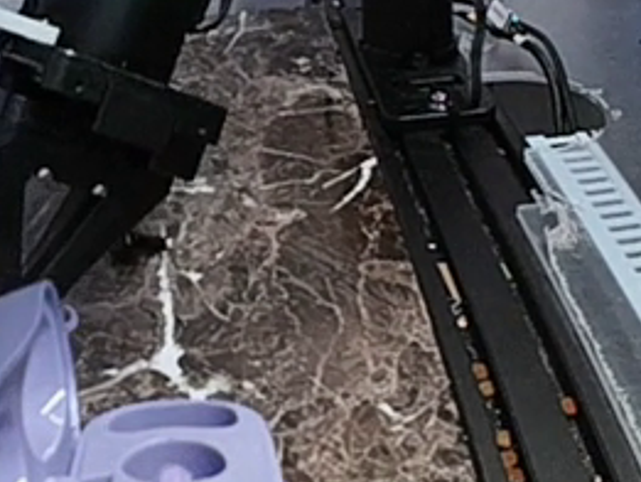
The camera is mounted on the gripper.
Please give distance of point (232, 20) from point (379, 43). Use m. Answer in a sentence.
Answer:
As the crow flies, point (232, 20) to point (379, 43) is 0.170 m.
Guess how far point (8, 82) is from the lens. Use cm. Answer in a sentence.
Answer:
The distance between the lens and point (8, 82) is 26.2 cm.
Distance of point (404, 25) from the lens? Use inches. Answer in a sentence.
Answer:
Measured from the camera, point (404, 25) is 20.9 in away.
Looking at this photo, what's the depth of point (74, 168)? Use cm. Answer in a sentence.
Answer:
The estimated depth of point (74, 168) from the camera is 27.0 cm.
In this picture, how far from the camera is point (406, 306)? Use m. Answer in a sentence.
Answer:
Measured from the camera, point (406, 306) is 0.369 m away.
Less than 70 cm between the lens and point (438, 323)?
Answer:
yes
